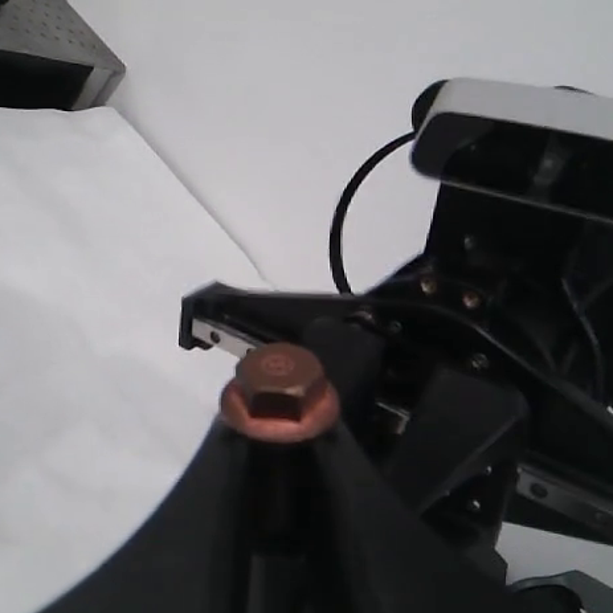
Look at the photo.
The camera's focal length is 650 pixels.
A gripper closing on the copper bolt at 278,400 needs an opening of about 1.7 cm.
